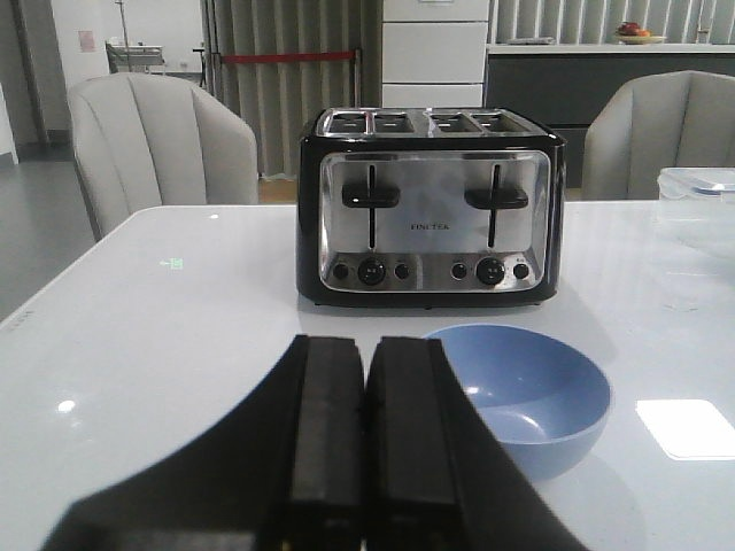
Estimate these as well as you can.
[request] Checking: how far is the surface at <583, 373> from my camera right now? Tell me briefly.
[reply] Somewhere near 37.9cm.
[request] For this image, determine the depth of the blue bowl near <523, 395>. Tell me briefly.
[reply] Roughly 41.1cm from the viewpoint.
[request] Guess how far the surface at <604, 348> is from the lens. Answer in a sentence.
[reply] It's roughly 50.2cm from the lens.
[request] is the surface at <645, 387> further away than 60cm from cam
[reply] nope
[request] Between the blue bowl near <523, 395> and the surface at <604, 348>, what's the distance? Answer in a sentence.
[reply] It comes to 13.4cm.
[request] Does the surface at <423, 138> lie beyond 70cm of the camera?
[reply] nope
[request] Report the depth value at the surface at <696, 209>. Answer in a sentence.
[reply] The depth is 75.0cm.
[request] At what distance from the camera does the surface at <431, 320> appear? Tell me briefly.
[reply] 55.0cm, roughly.
